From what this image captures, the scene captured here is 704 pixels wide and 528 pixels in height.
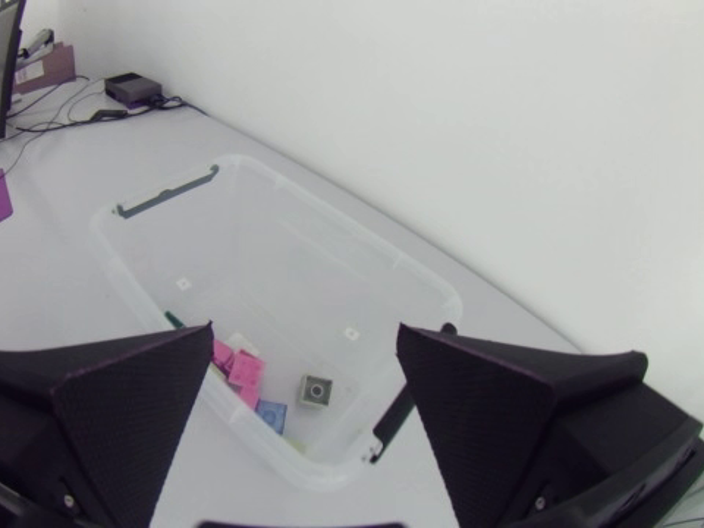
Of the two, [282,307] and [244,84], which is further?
[244,84]

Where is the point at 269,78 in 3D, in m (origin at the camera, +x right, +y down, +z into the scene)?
(-0.170, -0.401, 0.625)

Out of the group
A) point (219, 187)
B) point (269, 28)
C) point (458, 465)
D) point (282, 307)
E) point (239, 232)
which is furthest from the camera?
point (269, 28)

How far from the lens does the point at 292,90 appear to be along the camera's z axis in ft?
2.01

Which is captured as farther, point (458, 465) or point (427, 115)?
point (427, 115)

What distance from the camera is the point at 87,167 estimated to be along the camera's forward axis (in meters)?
0.51

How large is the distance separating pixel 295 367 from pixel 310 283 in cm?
10.5

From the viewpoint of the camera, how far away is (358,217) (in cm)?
60.3

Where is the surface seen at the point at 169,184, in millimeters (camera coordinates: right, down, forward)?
(-175, -77, 281)

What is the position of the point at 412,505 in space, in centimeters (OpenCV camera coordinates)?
(7.4, 25.7, 28.5)

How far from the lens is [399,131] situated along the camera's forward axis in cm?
54.5

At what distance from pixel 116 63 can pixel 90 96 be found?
0.33 m

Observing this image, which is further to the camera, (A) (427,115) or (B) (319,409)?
(A) (427,115)

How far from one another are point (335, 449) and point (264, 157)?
58.6 cm

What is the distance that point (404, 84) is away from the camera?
49.4cm

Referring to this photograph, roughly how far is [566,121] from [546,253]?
0.22 metres

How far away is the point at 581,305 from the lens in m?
0.50

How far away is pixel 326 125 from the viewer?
61.7cm

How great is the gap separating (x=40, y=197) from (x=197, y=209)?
44.3 centimetres

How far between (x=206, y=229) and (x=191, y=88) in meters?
0.69

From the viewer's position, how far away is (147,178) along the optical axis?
535 mm

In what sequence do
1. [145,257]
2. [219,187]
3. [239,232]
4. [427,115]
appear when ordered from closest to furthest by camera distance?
[145,257]
[219,187]
[239,232]
[427,115]

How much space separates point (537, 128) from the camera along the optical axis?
41.5 cm
